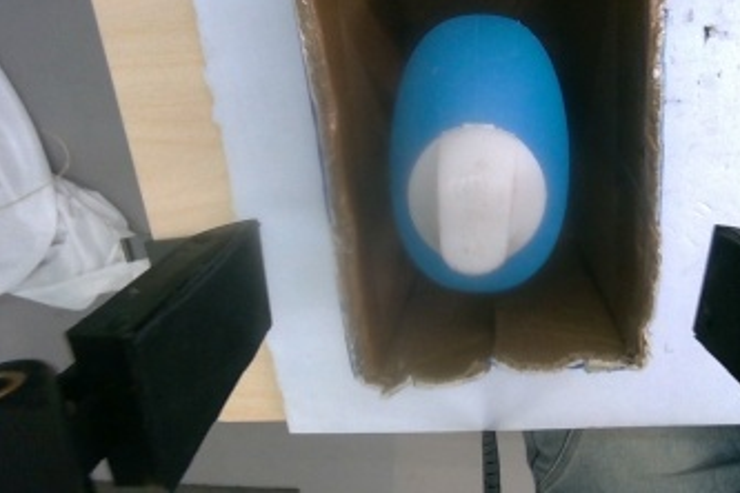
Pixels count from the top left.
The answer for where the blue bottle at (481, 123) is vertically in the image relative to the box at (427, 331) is up.
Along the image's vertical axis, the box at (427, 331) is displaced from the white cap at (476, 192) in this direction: down.
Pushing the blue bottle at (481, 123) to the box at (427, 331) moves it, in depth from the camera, farther
